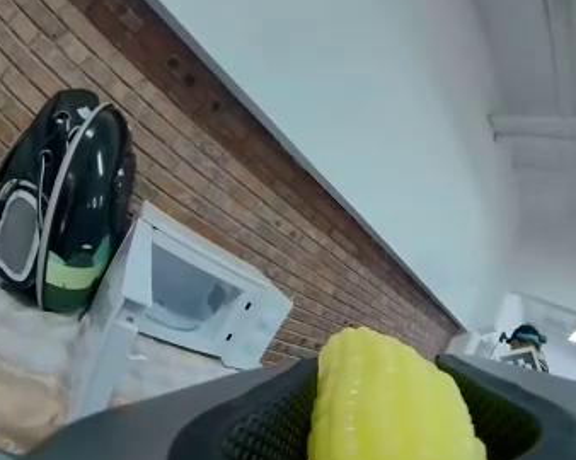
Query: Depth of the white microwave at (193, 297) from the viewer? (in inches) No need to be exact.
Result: 32 in
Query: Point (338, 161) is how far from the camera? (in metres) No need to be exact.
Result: 0.94 m
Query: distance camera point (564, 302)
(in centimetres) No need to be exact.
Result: 162 cm
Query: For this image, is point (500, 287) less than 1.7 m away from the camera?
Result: nope
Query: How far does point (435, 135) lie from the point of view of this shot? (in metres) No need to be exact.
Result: 1.17 m
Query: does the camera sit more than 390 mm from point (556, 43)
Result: yep
